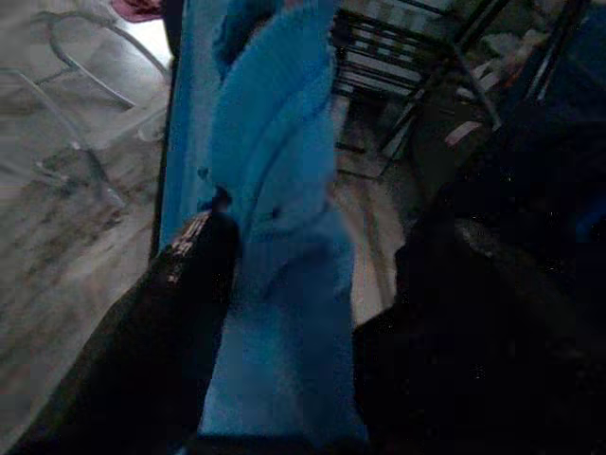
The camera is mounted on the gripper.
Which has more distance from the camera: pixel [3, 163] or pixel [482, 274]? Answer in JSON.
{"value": "pixel [3, 163]"}
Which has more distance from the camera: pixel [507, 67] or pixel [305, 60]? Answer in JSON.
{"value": "pixel [507, 67]"}
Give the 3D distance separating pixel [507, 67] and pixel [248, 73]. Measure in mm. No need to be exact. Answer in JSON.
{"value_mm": 1196}
